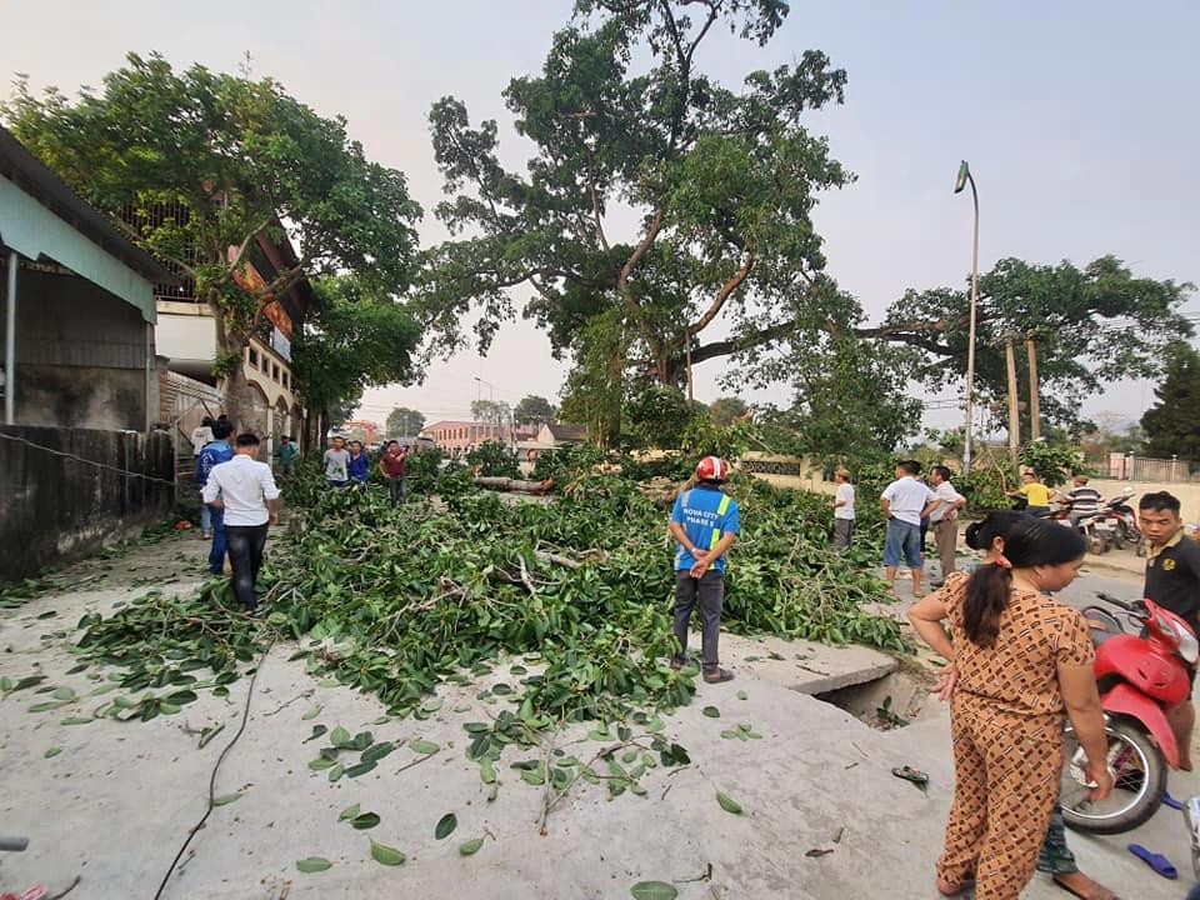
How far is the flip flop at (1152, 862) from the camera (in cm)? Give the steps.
Edge pixels: (1132, 843), (1177, 878)
Physical size ≈ 22.4 cm
Size in the image = √((1177 - 1132)² + (878 - 843)²) = 57 px
Focal length ≈ 580 px
Distance from the camera = focal length · physical size / size in the image = 580 · 22.4 / 57 = 227.9 cm
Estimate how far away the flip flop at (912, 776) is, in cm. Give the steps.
Edge pixels: (892, 768), (928, 785)
Physical size ≈ 18.5 cm
Size in the image = √((928 - 892)² + (785 - 768)²) = 40 px
Distance from the camera = focal length · physical size / size in the image = 580 · 18.5 / 40 = 268.2 cm
